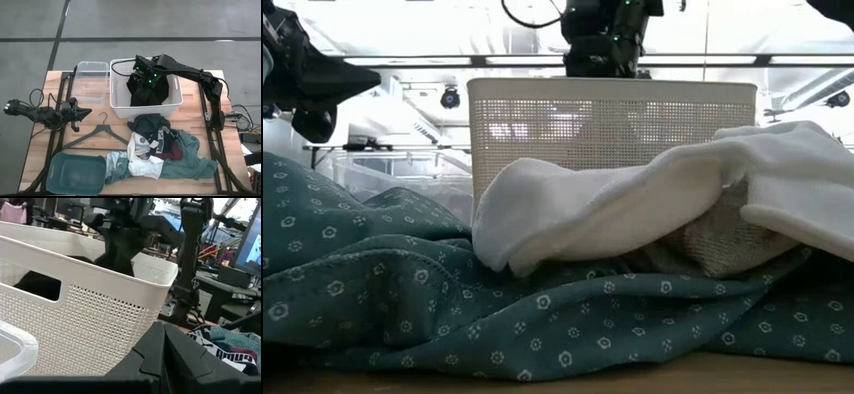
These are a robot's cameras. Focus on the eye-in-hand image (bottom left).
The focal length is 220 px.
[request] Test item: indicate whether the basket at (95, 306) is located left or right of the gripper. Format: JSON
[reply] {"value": "left"}
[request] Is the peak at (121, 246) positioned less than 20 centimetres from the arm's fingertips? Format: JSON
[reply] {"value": false}
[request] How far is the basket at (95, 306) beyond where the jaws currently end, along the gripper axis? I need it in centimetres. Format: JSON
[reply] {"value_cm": 10.4}
